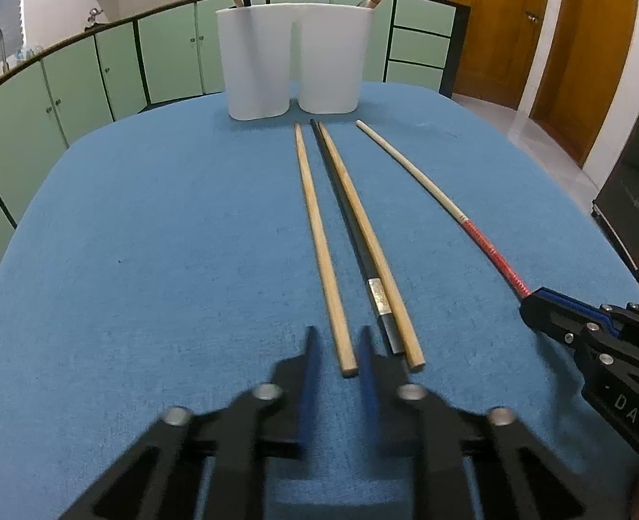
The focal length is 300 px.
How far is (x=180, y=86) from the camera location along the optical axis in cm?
159.8

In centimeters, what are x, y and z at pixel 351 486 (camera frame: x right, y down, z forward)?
(1.1, 8.5, 8.7)

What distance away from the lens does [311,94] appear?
0.27m

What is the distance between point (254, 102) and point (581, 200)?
1719mm

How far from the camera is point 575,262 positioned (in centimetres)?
16.0

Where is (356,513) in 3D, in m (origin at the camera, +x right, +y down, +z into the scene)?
(0.012, 0.094, 0.079)

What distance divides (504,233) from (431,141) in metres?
0.13

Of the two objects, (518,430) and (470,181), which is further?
(470,181)

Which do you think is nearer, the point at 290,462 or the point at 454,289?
the point at 290,462

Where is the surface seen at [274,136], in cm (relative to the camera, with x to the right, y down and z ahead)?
(-4.2, -11.3, 25.2)

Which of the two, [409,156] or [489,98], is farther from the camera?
[489,98]

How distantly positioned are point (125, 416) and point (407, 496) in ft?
0.41

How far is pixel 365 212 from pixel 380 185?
34 mm

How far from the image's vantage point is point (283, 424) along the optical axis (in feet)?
0.23

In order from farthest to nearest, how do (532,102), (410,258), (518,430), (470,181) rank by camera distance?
(532,102) > (470,181) > (410,258) > (518,430)

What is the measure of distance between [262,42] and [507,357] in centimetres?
29.8

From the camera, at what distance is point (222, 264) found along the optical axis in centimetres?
15.6

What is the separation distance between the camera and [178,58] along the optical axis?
4.705ft

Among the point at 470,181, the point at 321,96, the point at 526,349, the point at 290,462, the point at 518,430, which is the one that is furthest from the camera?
the point at 321,96

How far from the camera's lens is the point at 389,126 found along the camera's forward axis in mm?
274

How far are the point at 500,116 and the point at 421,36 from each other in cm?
92.6

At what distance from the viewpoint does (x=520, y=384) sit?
0.356ft

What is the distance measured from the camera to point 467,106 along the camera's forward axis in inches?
70.04
